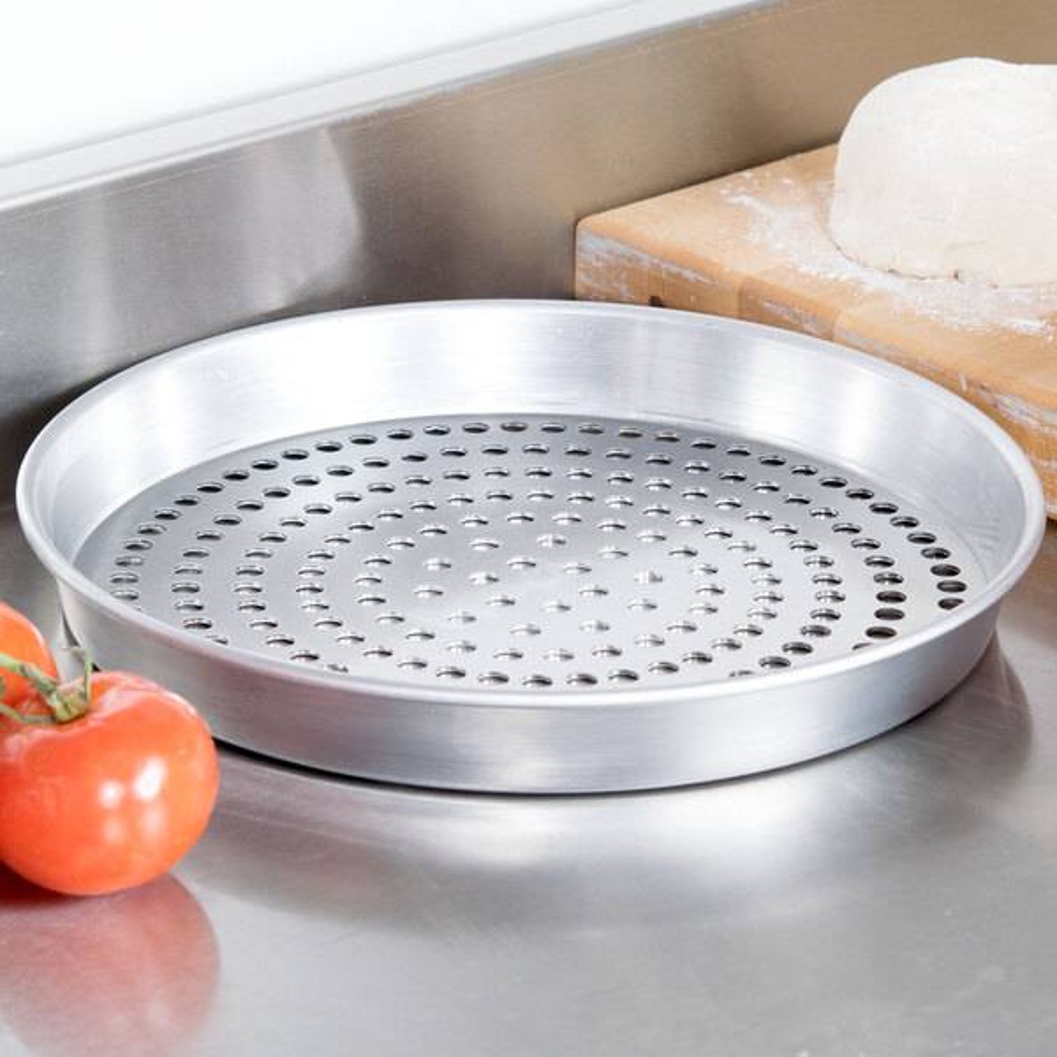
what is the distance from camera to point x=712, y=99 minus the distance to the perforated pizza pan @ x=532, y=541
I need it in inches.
The gap is 8.9 inches.

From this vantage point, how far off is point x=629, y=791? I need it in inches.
Approximately 35.8 inches.

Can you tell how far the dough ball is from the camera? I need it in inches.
I'd estimate 46.7 inches.

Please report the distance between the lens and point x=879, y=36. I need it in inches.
About 52.7 inches.

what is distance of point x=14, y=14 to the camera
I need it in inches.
Approximately 42.9 inches.

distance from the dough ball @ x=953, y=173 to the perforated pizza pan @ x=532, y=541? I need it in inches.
They're about 10.6 inches apart.

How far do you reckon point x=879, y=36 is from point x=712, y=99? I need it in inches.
approx 4.3 inches

